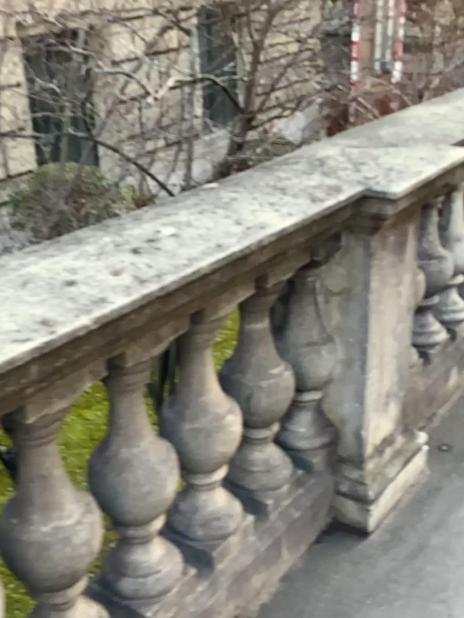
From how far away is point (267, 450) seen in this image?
2.21 meters

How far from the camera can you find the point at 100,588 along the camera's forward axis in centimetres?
181

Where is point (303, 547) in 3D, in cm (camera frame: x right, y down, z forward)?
(20, 66, 239)

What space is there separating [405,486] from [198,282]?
1.41 meters

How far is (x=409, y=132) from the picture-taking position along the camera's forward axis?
8.49 feet

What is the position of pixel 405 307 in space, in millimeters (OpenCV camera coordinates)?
(566, -4, 2853)

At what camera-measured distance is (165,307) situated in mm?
1589

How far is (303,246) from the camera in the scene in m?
1.95

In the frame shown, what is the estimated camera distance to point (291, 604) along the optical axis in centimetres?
222

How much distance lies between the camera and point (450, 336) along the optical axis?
3.35 m

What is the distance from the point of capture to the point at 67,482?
1981mm

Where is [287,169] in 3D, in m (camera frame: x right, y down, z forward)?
(0.14, -0.35, 2.21)

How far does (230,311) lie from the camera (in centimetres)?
205
